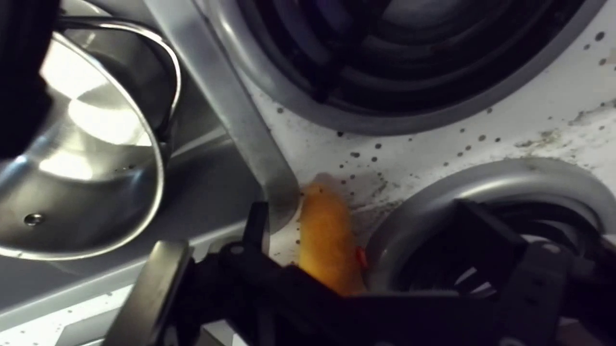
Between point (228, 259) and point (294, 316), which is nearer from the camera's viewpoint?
point (294, 316)

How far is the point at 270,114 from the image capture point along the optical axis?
144mm

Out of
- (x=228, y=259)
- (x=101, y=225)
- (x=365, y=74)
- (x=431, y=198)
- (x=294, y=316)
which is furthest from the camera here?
(x=101, y=225)

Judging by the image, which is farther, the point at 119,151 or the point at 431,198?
the point at 119,151

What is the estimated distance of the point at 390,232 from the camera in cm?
17.4

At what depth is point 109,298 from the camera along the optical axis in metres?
0.201

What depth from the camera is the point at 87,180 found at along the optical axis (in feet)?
0.695

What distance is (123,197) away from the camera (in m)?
0.200

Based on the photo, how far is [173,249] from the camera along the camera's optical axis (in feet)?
0.353

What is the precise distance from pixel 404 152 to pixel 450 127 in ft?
0.070

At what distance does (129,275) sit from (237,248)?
0.332 ft

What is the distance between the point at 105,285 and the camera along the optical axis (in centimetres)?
18.5

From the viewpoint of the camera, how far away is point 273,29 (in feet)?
0.402

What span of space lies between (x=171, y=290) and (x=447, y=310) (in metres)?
0.068

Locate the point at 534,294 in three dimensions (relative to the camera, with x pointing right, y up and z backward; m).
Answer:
(0.055, -0.029, -0.085)

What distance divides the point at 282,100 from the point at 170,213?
0.096 meters

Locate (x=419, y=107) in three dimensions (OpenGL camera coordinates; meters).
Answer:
(0.043, 0.026, -0.136)

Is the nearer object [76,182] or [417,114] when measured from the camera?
[417,114]

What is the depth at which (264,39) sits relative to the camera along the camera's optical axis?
0.123 meters

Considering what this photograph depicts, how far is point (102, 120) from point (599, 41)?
23.3 centimetres

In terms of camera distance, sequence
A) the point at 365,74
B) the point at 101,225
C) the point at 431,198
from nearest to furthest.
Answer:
the point at 365,74 < the point at 431,198 < the point at 101,225

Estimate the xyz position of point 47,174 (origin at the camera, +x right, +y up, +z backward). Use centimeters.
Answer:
(-15.2, 0.0, -20.7)
